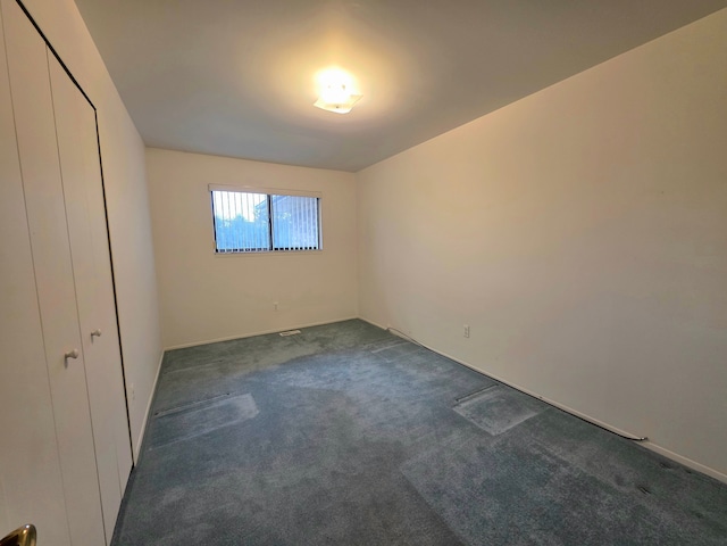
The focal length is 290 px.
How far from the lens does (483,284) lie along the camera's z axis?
2891 millimetres

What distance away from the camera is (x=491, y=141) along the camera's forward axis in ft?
8.84

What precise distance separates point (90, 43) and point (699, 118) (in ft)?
10.9

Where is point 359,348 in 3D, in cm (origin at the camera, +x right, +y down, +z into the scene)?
(-5, 95, 370)

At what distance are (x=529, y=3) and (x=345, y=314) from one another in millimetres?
4251

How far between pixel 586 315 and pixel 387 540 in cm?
194

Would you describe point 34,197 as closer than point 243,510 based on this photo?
Yes

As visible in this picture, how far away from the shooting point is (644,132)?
180cm

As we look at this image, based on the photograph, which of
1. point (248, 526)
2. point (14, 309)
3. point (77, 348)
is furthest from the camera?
point (248, 526)

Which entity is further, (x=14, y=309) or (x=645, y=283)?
(x=645, y=283)

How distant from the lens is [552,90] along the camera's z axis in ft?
7.25

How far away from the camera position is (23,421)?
766 mm

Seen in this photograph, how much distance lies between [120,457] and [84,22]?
225cm

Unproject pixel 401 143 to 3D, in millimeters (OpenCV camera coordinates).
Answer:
(446, -1511, 3455)

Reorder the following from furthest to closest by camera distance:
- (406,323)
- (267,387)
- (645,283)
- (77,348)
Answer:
1. (406,323)
2. (267,387)
3. (645,283)
4. (77,348)

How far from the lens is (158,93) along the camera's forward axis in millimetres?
2203

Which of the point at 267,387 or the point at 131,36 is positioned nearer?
the point at 131,36

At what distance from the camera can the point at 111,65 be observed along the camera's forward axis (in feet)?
6.07

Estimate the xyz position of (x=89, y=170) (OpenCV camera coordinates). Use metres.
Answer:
(-1.32, -0.49, 1.42)

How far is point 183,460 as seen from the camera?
1.84 m

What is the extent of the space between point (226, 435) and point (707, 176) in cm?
332

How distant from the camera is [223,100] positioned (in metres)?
2.31

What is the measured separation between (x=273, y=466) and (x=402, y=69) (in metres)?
2.63
